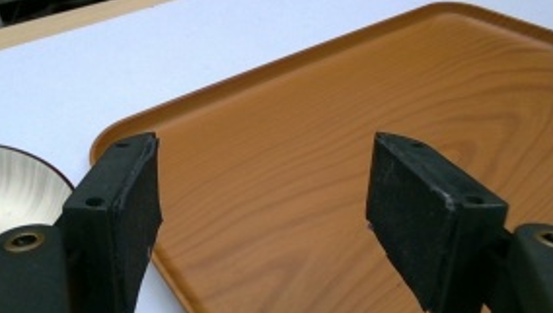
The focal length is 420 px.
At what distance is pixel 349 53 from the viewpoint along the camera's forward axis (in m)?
0.362

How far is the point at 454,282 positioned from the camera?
0.082m

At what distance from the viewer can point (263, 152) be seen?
0.261m

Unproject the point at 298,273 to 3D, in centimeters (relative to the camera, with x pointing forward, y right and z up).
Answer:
(19.7, 1.0, -5.4)

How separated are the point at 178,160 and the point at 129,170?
0.168 meters

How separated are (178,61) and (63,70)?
0.095 meters

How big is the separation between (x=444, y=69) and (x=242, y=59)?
162 millimetres

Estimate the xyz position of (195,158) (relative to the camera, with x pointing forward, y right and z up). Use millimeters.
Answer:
(254, -49, -1)

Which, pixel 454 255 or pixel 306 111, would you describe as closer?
pixel 454 255

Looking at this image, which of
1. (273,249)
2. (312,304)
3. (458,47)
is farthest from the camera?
(458,47)

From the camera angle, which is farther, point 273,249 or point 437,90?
point 437,90

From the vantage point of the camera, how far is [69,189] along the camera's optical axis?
19.5 centimetres

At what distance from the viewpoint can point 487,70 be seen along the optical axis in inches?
13.70

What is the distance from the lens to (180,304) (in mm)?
185

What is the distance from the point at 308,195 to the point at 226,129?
76 mm

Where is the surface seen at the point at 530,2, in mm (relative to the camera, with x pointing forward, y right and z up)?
(470, 265, 161)

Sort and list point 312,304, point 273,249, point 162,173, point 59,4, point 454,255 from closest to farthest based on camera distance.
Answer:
1. point 454,255
2. point 312,304
3. point 273,249
4. point 162,173
5. point 59,4

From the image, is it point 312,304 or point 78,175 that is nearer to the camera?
point 312,304

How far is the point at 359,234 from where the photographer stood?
217 mm

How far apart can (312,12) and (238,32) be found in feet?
0.278

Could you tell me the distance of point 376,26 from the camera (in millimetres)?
385

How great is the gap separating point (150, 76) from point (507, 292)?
1.004 ft

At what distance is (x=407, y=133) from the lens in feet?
0.922
